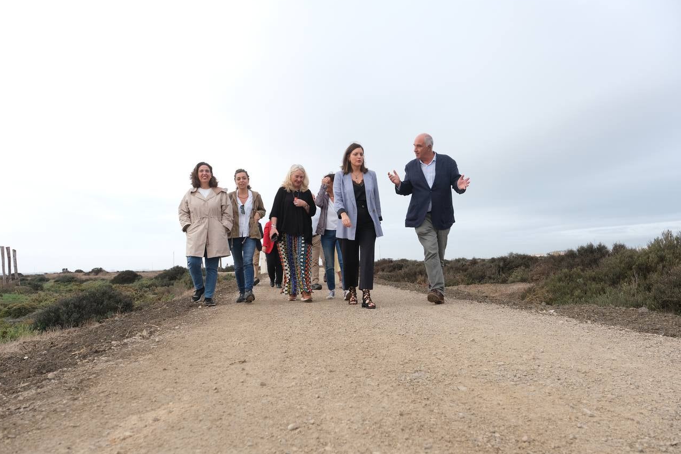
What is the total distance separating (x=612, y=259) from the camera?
38.0ft

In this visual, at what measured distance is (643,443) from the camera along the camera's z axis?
2076mm

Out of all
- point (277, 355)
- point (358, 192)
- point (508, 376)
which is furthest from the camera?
point (358, 192)

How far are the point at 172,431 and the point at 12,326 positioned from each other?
1045 centimetres

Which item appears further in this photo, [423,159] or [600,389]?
[423,159]

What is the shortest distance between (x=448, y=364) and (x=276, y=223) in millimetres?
4239

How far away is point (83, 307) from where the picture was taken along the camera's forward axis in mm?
8879

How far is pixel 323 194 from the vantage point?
800 cm

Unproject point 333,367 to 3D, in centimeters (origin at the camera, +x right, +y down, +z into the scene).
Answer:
(-5, 104, 322)

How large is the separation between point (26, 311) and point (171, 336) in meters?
12.3

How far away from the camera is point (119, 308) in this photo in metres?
9.40

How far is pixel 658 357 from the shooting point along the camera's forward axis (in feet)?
11.3

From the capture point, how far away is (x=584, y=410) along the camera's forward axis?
2.43 meters

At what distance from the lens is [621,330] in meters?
4.45

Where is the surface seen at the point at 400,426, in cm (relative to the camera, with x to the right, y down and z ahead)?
(31, 103, 224)

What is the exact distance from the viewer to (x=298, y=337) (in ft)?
13.8

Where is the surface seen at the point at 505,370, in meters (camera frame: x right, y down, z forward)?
(1.19, 1.03, 3.13)

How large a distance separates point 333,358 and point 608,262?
1071cm

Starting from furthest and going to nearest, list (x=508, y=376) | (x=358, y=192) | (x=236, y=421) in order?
(x=358, y=192) > (x=508, y=376) > (x=236, y=421)

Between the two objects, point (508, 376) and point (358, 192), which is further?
point (358, 192)

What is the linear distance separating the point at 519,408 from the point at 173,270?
26860 mm

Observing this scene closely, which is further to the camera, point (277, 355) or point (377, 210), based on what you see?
point (377, 210)

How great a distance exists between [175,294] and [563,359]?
516 inches
